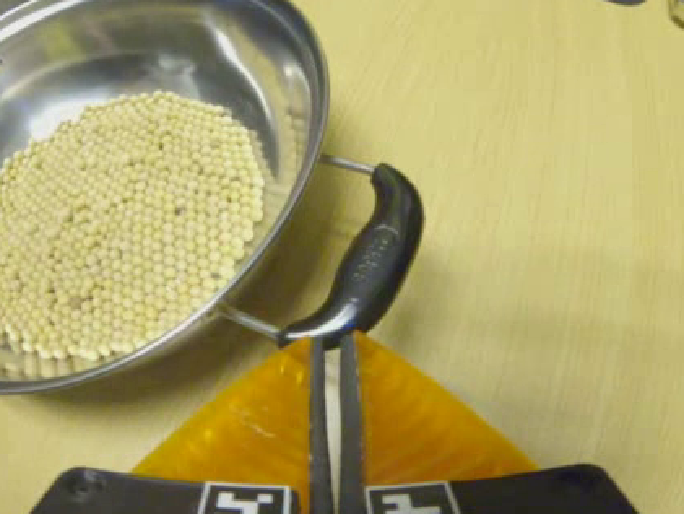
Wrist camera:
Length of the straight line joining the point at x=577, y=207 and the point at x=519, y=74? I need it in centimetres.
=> 11.3 cm
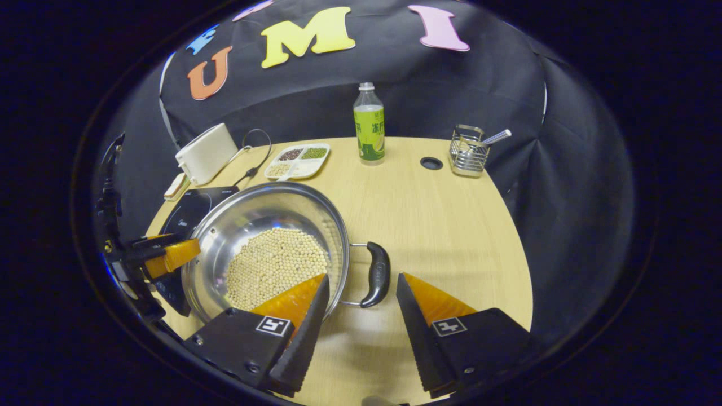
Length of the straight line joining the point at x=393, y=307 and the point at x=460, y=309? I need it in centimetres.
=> 14.5 cm
